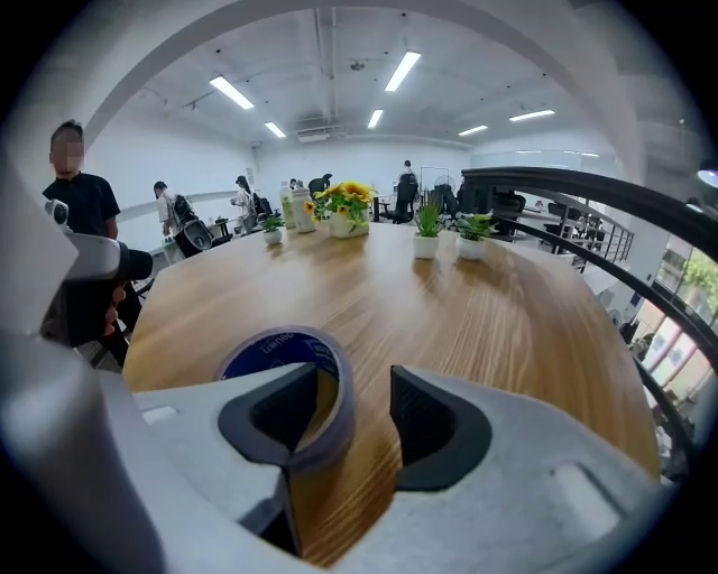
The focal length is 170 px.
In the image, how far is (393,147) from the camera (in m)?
4.29

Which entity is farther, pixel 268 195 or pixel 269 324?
pixel 268 195

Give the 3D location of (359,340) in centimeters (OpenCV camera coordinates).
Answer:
(0.4, 5.5, 16.6)

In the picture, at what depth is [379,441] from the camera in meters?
0.09

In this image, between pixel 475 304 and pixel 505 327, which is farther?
pixel 475 304

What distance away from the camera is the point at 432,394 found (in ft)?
0.20

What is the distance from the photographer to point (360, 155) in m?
4.47

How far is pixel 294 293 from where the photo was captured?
252mm

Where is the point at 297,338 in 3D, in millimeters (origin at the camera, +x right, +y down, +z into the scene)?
(-43, 39, 121)

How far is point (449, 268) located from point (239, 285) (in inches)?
15.51

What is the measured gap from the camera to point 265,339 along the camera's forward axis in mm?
116

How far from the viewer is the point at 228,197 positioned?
12.223 ft

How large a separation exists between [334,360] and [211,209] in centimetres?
507.1

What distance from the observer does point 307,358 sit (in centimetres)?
12.9

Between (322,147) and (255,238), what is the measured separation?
5.55 metres

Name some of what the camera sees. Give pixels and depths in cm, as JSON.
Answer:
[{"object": "tape roll", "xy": [270, 351], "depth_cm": 12.0}]

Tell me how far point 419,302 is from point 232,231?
5138mm
